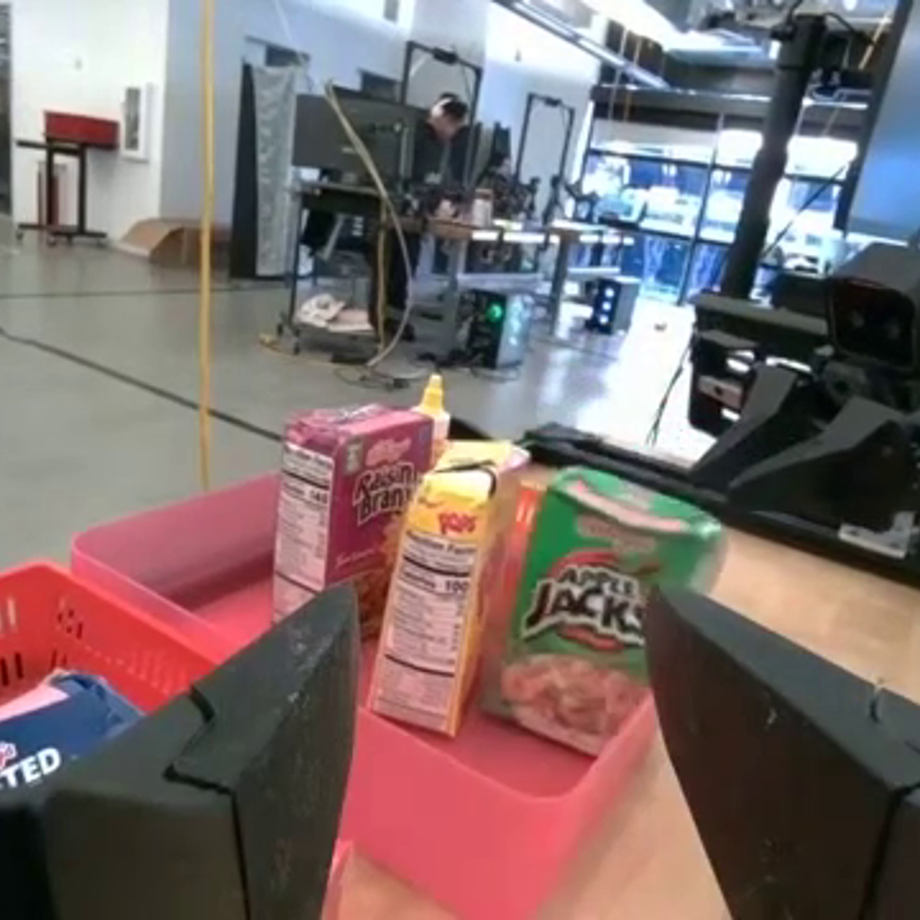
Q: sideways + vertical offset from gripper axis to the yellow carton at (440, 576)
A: 0.3 cm to the left and 10.5 cm down.
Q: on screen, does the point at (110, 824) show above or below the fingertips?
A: Below.
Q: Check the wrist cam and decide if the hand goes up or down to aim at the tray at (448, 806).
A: Down.
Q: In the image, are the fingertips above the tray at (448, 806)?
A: Yes.
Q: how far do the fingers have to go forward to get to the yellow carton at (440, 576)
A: 21.3 cm.
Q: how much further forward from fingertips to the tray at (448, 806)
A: 12.5 cm.
